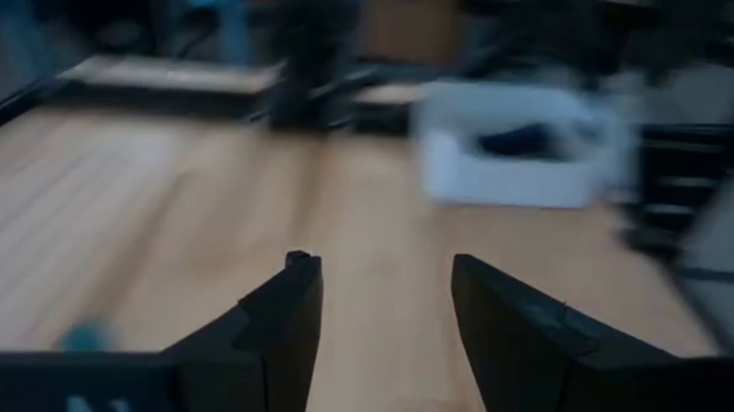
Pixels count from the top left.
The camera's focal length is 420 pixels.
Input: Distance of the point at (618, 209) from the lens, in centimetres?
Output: 46.2cm
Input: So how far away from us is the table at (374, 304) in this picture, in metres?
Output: 0.329m
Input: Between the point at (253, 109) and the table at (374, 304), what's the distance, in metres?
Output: 0.350m
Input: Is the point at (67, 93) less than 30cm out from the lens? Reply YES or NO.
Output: NO
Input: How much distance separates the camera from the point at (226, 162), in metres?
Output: 0.478m
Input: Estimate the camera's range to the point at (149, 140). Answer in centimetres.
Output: 50.5cm
